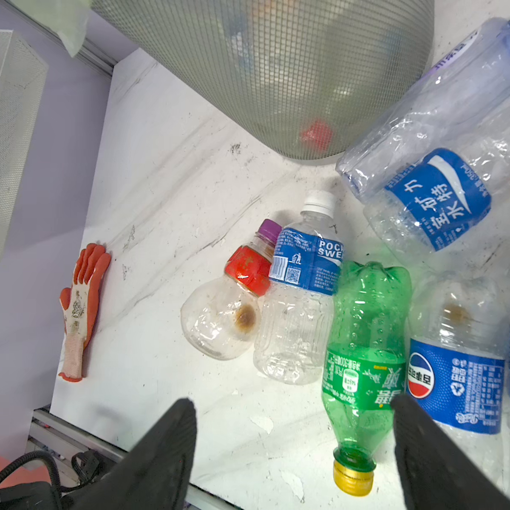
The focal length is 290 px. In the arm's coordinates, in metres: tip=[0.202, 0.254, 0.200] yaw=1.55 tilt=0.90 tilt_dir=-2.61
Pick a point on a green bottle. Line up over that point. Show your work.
Green bottle: pixel (366, 353)
Where the gripper would land: (391, 365)
Gap right in the image ≈ -0.014 m
Gap up in the image ≈ 0.008 m
Image right, in the arm's axes = (cos(yaw), sin(yaw)) = (cos(1.55), sin(1.55)) = (0.021, 1.000)
Image up, in the arm's axes = (-sin(yaw), cos(yaw)) = (-1.000, 0.021)
Move = gap right × image right + gap up × image up = -0.014 × (0.021, 1.000) + 0.008 × (-1.000, 0.021) = (-0.008, -0.014) m
Goal = tip + move = (0.202, 0.254) + (-0.008, -0.014) = (0.194, 0.240) m
Length of the move = √((-0.008)² + (-0.014)²) = 0.016 m
Lined up before the move (within 0.02 m)? 0.016 < 0.02, so yes
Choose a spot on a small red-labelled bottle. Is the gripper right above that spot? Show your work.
Small red-labelled bottle: pixel (244, 273)
Where the gripper would land: (391, 365)
Gap right in the image ≈ -0.136 m
Gap up in the image ≈ 0.074 m
Image right, in the arm's axes = (cos(yaw), sin(yaw)) = (cos(1.55), sin(1.55)) = (0.021, 1.000)
Image up, in the arm's axes = (-sin(yaw), cos(yaw)) = (-1.000, 0.021)
Move = gap right × image right + gap up × image up = -0.136 × (0.021, 1.000) + 0.074 × (-1.000, 0.021) = (-0.077, -0.134) m
Goal = tip + move = (0.202, 0.254) + (-0.077, -0.134) = (0.125, 0.120) m
Length of the move = √((-0.077)² + (-0.134)²) = 0.155 m
Lined up (within 0.02 m)? 0.155 ≥ 0.02, so no
